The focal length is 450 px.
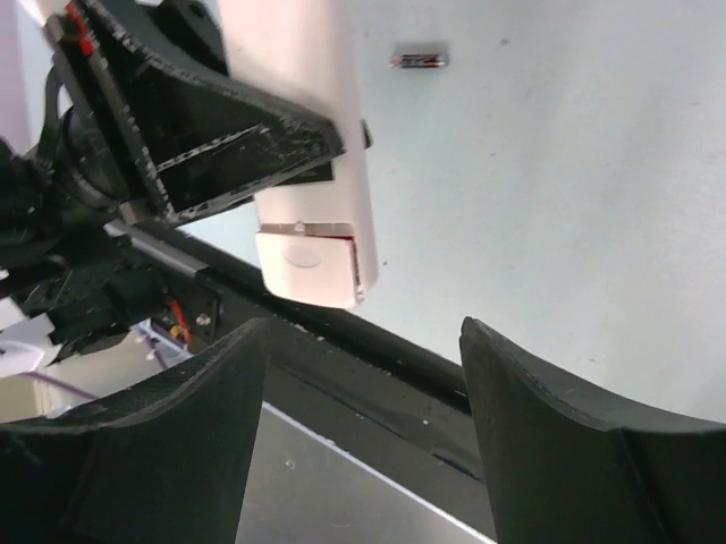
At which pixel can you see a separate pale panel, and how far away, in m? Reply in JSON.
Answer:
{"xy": [304, 255], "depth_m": 0.191}

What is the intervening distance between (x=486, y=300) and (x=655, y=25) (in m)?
0.207

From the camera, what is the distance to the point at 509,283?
34.3 cm

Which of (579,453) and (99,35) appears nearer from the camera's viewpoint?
(579,453)

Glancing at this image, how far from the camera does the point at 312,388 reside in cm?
47.2

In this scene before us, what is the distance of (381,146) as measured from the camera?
35.7cm

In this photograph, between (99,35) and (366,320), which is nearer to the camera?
(99,35)

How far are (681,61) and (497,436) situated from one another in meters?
0.265

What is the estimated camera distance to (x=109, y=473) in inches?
2.26

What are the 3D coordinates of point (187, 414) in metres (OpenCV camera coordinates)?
(-0.033, 0.026, 0.081)

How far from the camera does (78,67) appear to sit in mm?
182

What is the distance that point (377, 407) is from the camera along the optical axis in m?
0.440

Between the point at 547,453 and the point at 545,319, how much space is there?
0.282 m

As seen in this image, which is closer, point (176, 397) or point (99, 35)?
point (176, 397)

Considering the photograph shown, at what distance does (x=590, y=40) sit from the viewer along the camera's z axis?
0.270 meters

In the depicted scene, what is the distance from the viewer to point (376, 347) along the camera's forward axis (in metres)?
0.427

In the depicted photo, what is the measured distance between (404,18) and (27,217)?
10.64 inches

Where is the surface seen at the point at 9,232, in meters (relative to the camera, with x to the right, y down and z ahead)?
(-0.178, -0.021, 0.218)
